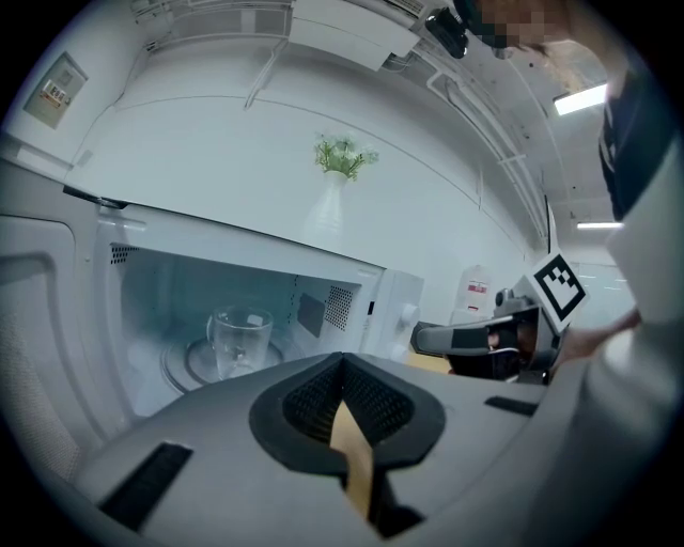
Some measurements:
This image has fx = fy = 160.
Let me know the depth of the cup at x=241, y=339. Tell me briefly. Roughly 0.17 m from the viewpoint.
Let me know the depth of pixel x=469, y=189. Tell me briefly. Roughly 1.54 m from the viewpoint.
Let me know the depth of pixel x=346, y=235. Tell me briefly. Roughly 1.10 m from the viewpoint.
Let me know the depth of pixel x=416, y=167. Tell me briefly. Roughly 1.26 m from the viewpoint.
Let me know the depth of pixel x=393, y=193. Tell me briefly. Roughly 1.20 m from the viewpoint.
